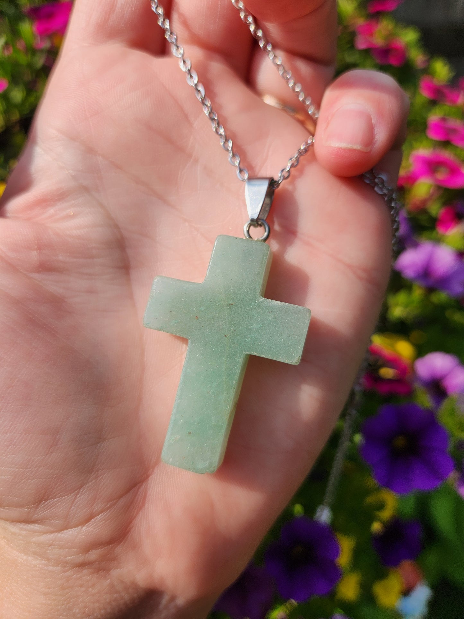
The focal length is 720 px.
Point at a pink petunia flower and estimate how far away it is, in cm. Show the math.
Location: (387, 373)
Endpoints: (369, 347), (407, 395)
Size in pixels = √((407 − 369)² + (395 − 347)²) = 61 px
Physical size ≈ 3.6 cm
Depth = focal length × physical size / size in pixels = 720 × 3.6 / 61 = 42.5 cm
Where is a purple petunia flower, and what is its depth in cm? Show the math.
Location: (406, 448)
Endpoints: (375, 415), (438, 485)
Size in pixels = √((438 − 375)² + (485 − 415)²) = 94 px
Physical size ≈ 4.9 cm
Depth = focal length × physical size / size in pixels = 720 × 4.9 / 94 = 37.5 cm
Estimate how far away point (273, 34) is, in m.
0.372
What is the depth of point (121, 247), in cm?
34.8
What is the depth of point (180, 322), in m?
0.329
